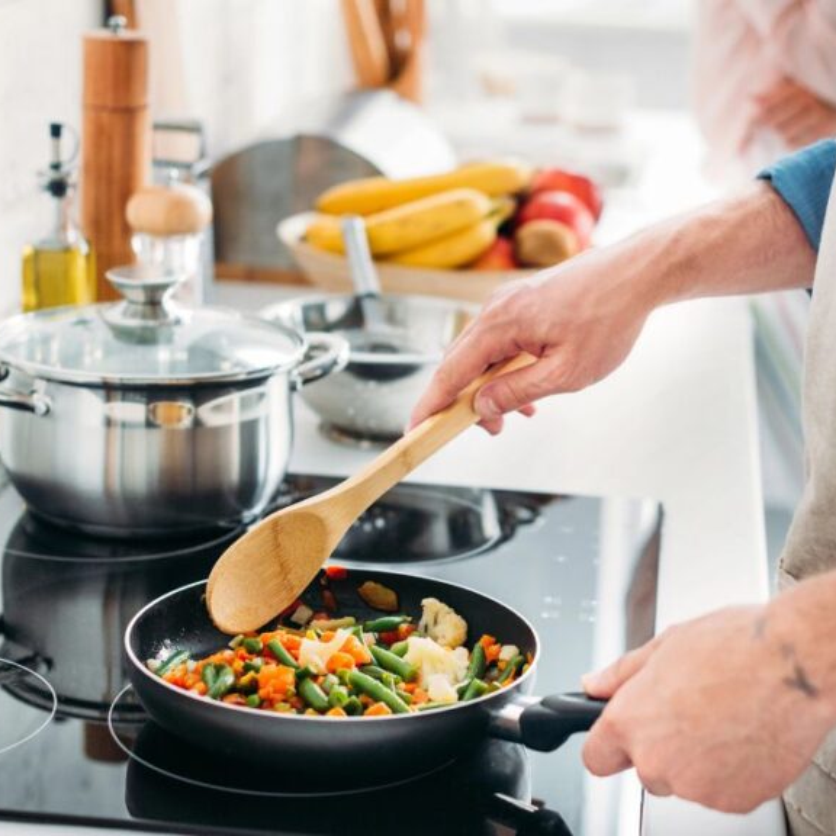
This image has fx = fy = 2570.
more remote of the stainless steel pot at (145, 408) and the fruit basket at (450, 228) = fruit basket
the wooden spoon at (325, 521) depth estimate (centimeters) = 155.8
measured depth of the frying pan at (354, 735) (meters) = 1.402
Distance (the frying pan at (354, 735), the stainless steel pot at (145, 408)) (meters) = 0.403
